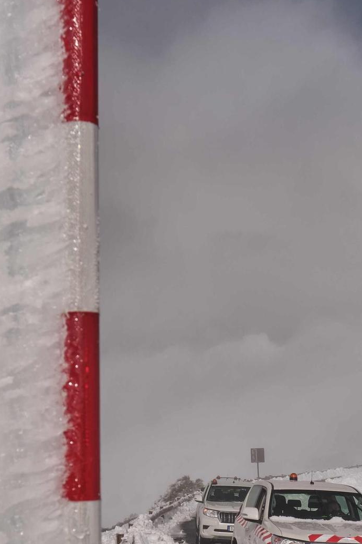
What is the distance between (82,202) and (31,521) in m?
0.56

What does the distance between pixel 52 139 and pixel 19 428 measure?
0.51 m

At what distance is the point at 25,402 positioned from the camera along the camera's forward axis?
1.20 metres

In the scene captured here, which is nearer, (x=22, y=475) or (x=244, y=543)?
(x=22, y=475)

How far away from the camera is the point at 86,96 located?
131 cm

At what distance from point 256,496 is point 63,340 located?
10.4 metres

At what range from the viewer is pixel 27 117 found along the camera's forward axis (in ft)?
4.31

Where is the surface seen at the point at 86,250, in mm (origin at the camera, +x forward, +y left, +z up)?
(1249, 167, 34)

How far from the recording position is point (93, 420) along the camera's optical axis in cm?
119

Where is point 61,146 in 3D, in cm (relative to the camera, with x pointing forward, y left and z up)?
(128, 21, 22)

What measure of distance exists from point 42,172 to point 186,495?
1720 inches

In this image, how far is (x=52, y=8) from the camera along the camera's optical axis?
4.38ft

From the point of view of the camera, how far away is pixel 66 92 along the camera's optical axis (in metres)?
1.30

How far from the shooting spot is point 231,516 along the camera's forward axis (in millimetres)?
17089

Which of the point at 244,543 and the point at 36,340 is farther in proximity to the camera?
the point at 244,543

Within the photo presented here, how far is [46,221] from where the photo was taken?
1255mm

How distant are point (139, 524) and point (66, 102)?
64.7ft

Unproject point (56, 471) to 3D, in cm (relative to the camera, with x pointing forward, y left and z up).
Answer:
(115, 21, -34)

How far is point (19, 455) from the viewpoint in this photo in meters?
1.18

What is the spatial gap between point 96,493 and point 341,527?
8682mm

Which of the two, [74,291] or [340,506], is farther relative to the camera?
[340,506]
